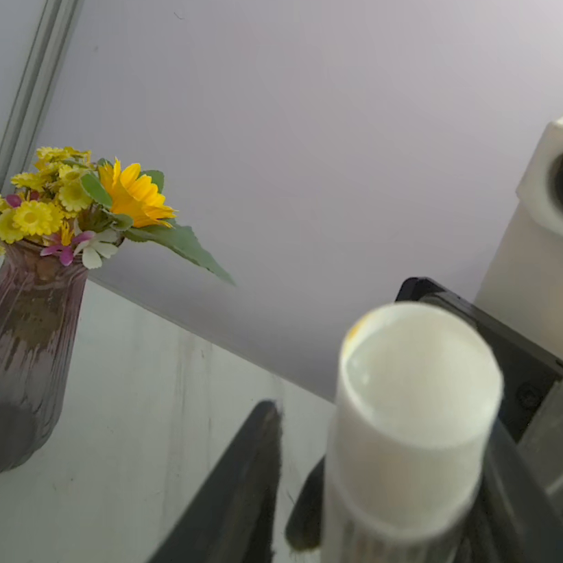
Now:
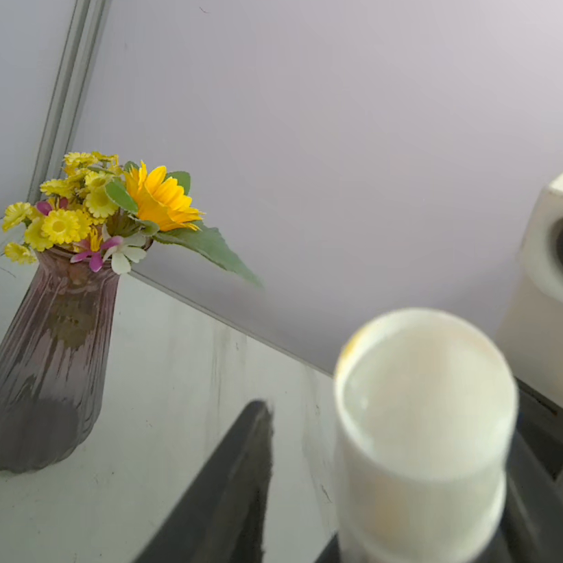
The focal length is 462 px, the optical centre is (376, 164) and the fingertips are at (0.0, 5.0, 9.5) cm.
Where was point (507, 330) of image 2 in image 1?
[494, 278]
